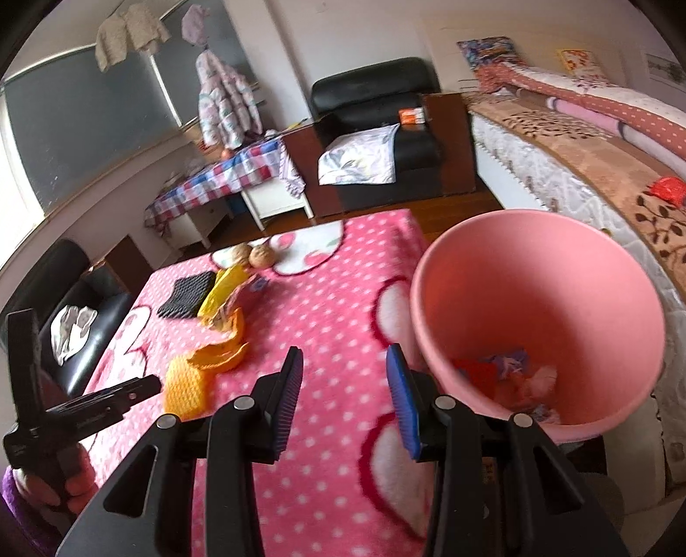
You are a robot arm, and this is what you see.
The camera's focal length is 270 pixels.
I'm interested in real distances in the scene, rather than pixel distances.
(1) The spot at (503,346) is how far from the spot at (538,141)? A rough figure will do. Spell it out.
Solution: Fifty-five centimetres
(2) At what distance from the camera does the spot at (241,164) appear? A rough figure will do. Spell it out.
Solution: One hundred thirty-five centimetres
(3) How far do you reckon the spot at (141,162) is from the spot at (187,169)? A rough figure will do. Spell it out.
Solution: Forty-three centimetres
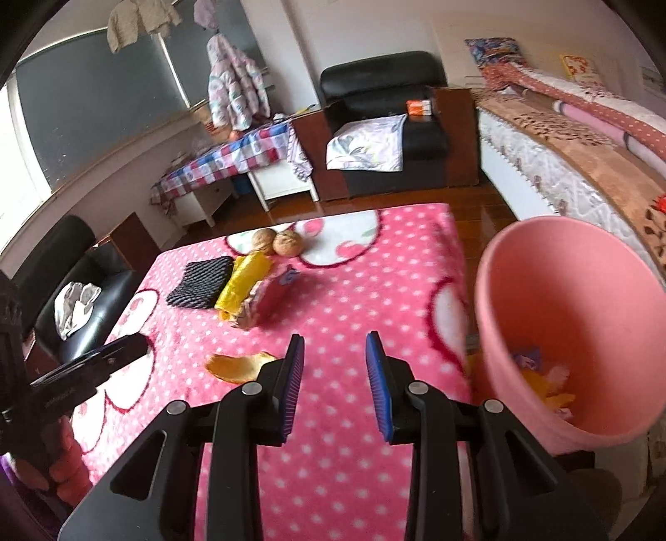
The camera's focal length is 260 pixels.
(4) The spot at (324,132) is how far from the spot at (447,384)? A rough figure will do. Spell it out.
Solution: One hundred twenty-eight centimetres
(5) At what distance from the camera does the spot at (373,56) appear? A rough figure will do. Spell it out.
Solution: One hundred twenty-nine centimetres
(6) How far do you reckon the spot at (373,56) is from the spot at (175,181)? A rough figure will do. Spell it out.
Solution: One hundred sixty-seven centimetres
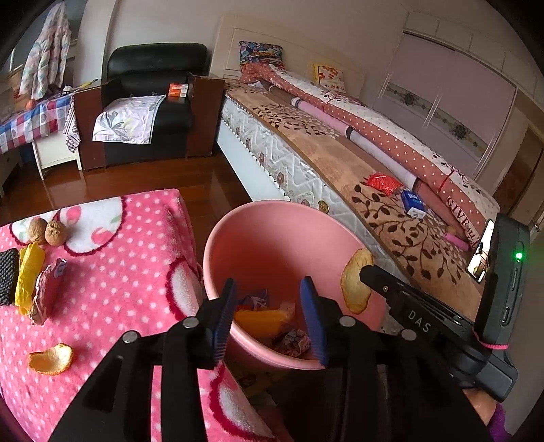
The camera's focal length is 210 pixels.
(7) The spot at (115,277) is how far from the spot at (177,384)? A rough figure will do. Spell it out.
Solution: Twenty centimetres
(8) At what distance from the camera does the spot at (363,163) appear? A rough figure will do. Spell it out.
Solution: Fifty-seven centimetres
(9) How far do you reckon the spot at (184,171) is from the spot at (251,123)? A rough figure will do. Spell it out.
Solution: Fifty-four centimetres
